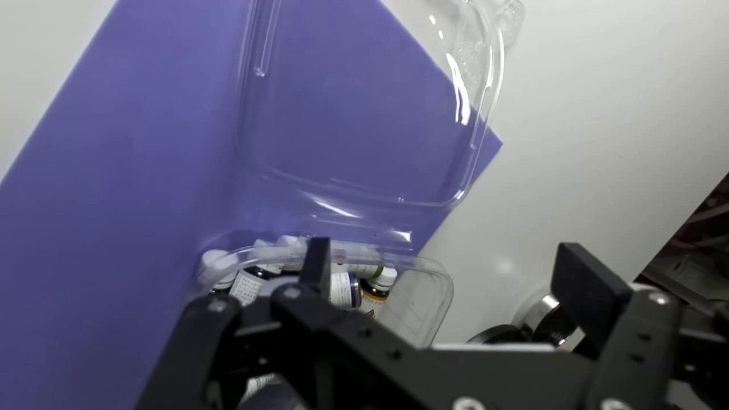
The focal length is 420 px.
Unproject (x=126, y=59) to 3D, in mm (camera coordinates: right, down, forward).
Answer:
(-109, -67, 190)

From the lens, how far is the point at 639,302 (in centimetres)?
11.5

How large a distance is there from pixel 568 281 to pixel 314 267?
0.091 meters

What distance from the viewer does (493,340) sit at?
0.466 metres

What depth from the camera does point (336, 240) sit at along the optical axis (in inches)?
11.84

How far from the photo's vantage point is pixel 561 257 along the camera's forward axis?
15.6cm

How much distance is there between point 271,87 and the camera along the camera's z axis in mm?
228

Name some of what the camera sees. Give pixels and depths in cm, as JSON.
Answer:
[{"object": "lid", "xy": [358, 113], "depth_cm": 26.2}, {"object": "container", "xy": [413, 301], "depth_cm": 38.5}]

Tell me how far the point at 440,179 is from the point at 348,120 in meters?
0.099

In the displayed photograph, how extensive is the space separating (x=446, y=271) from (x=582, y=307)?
0.249 m

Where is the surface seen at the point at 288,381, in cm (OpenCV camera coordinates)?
(-2.1, 4.7, 11.4)

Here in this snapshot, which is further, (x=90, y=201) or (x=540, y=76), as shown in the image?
(x=540, y=76)

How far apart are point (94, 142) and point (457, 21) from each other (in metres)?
0.218

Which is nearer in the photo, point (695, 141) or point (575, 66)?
point (575, 66)

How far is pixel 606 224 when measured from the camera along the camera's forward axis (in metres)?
0.495

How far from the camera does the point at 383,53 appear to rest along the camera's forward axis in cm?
25.1

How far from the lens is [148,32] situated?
189 millimetres

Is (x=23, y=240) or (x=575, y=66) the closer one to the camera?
(x=23, y=240)
